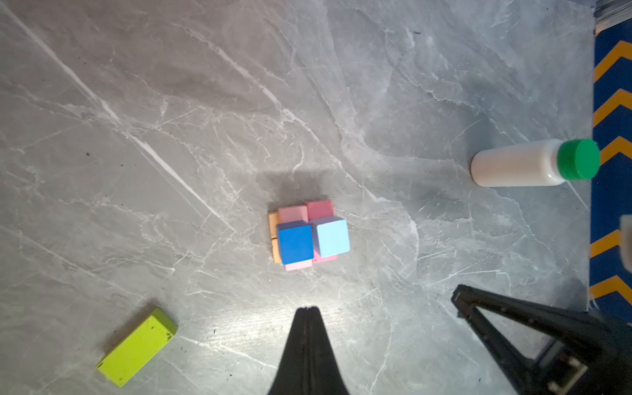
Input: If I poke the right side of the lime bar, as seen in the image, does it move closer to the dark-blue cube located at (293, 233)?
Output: no
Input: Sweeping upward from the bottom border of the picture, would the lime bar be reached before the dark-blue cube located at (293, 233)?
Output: yes
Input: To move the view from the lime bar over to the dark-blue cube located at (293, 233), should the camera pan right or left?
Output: right
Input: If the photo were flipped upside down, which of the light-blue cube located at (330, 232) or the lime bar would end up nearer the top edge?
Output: the lime bar
